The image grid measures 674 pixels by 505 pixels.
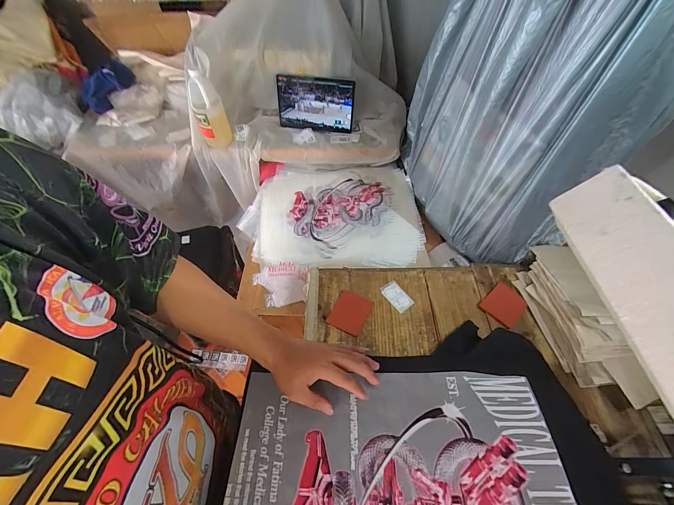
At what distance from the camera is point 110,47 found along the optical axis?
103.0 centimetres

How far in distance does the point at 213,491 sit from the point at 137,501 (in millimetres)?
202

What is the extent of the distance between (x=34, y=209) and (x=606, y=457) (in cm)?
78.0

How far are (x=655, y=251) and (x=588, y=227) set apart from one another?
0.033m

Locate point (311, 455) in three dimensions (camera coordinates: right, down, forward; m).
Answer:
(-0.035, 0.281, 0.406)

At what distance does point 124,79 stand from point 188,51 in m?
0.371

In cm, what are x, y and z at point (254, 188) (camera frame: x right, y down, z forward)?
(-30.8, -24.0, 109.4)

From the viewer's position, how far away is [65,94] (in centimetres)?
106.5

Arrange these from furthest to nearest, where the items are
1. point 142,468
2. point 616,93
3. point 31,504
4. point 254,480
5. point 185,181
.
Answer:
point 185,181, point 616,93, point 254,480, point 142,468, point 31,504

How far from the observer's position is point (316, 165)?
43.52 inches

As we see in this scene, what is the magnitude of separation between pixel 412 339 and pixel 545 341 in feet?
0.957

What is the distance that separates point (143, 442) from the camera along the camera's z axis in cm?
26.6

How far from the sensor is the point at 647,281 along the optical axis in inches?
5.83

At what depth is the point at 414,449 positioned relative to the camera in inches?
16.20

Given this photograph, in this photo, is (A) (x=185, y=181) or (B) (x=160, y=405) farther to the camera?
(A) (x=185, y=181)

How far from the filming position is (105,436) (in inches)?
8.53

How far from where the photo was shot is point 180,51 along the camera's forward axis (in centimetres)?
103.0

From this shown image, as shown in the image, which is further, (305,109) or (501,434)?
(305,109)

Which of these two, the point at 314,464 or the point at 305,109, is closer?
the point at 314,464

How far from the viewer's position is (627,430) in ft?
1.833

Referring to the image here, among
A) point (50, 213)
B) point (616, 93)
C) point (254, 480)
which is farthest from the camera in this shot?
point (616, 93)

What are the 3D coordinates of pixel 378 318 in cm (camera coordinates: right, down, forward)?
(9.6, 15.3, 68.1)

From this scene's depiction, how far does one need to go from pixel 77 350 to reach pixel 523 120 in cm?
70.8
